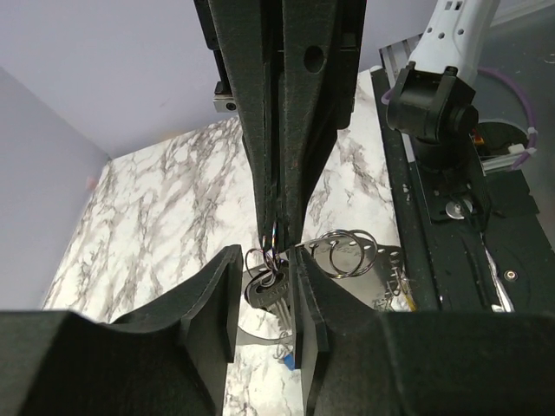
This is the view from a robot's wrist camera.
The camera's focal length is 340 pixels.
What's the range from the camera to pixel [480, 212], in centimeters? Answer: About 40.7 cm from the camera.
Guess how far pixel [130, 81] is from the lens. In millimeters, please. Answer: Somewhere near 743 mm.
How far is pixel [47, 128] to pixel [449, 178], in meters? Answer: The distance is about 0.853 m.
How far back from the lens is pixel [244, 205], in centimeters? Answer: I'd say 59.3 cm.
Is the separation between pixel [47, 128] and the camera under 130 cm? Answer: yes
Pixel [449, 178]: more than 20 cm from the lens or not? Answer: yes
